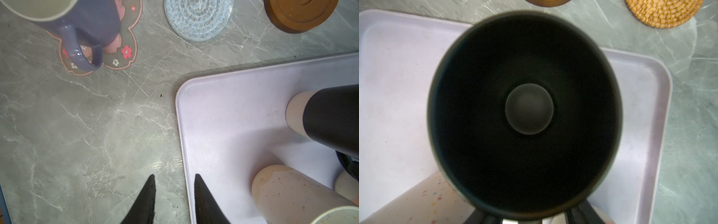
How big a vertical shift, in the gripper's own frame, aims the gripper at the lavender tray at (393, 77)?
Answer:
Up: 49 millimeters
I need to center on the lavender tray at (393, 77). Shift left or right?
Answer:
Left
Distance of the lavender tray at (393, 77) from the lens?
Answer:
154 millimeters
